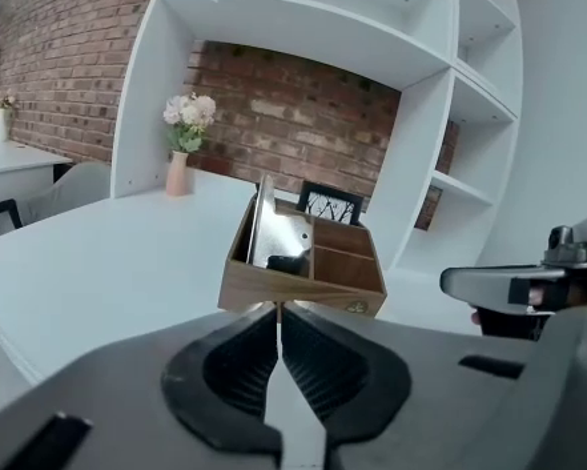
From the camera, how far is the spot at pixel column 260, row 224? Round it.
Estimated at 27 cm.
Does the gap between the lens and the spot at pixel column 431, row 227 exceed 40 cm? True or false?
true
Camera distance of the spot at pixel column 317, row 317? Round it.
Looks like 10 cm.
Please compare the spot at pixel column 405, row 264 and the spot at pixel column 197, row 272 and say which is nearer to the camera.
It looks like the spot at pixel column 197, row 272 is nearer.
